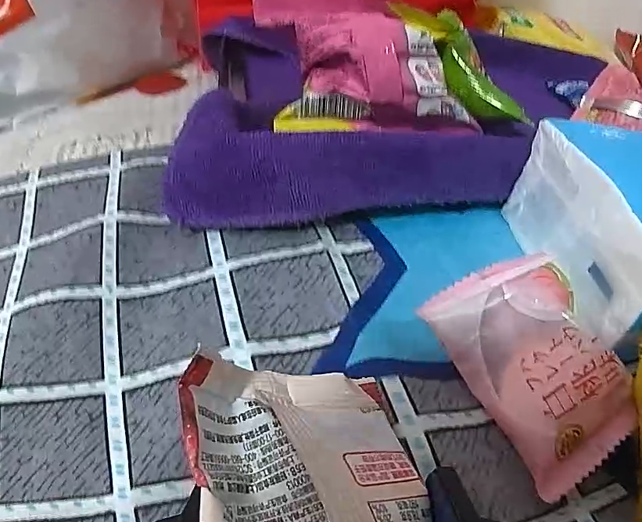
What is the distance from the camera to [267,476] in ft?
0.303

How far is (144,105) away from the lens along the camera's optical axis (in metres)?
0.293

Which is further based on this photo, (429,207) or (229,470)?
(429,207)

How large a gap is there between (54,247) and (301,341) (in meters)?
0.112

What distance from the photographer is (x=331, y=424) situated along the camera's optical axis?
109 millimetres

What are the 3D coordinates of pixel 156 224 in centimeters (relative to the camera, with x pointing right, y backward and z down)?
(-6.7, -19.0, -1.7)

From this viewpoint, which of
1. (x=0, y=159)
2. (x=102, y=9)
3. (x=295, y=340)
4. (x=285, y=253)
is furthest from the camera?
(x=102, y=9)

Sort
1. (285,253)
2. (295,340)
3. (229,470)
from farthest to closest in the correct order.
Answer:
(285,253) → (295,340) → (229,470)

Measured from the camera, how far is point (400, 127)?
232mm

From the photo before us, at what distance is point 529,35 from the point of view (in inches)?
14.77

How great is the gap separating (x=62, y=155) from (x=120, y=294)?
0.135 meters

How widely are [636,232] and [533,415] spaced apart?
6.7 cm

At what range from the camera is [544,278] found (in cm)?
14.1

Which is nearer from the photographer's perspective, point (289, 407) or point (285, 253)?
point (289, 407)

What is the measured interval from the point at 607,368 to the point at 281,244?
0.122 metres

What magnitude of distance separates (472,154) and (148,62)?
26.3 cm

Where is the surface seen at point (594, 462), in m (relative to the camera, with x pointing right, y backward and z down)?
(0.078, -0.111, 0.054)

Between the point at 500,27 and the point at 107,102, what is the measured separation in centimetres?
32.7

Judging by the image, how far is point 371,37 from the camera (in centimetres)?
20.9

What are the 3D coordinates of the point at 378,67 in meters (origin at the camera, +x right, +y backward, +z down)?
(0.026, -0.210, -0.091)

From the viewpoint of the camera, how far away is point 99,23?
28.0cm

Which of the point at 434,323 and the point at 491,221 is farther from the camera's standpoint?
the point at 491,221

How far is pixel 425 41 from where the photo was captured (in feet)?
0.716
